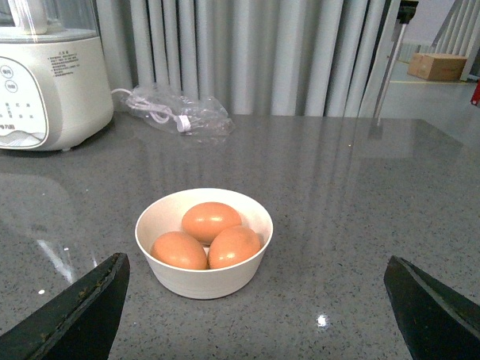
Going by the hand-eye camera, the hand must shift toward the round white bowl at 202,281 down.
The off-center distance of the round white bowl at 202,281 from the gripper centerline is 1.0 in to the left.
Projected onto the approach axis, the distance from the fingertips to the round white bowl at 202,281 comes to 3.8 in.
